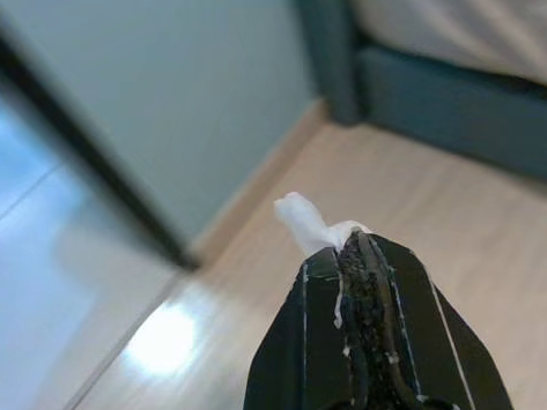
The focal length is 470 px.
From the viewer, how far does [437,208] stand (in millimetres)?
857

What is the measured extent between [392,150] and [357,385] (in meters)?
0.938

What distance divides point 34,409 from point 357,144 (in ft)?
2.592

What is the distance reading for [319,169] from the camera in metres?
0.987

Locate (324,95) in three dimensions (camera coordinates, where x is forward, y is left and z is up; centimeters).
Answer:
(98.5, -10.7, 22.9)

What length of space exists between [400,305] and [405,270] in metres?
0.010

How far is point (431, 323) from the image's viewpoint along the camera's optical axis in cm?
6.8

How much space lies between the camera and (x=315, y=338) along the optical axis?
2.67 inches

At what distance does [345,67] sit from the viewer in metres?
0.884

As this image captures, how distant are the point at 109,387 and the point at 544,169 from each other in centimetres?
85.2

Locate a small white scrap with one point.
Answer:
(309, 221)

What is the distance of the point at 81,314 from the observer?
0.945 m

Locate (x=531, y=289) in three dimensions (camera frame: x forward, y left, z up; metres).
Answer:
(0.750, -0.427, -0.140)

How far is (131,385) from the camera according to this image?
841 millimetres

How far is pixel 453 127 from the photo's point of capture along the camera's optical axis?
83.1 centimetres
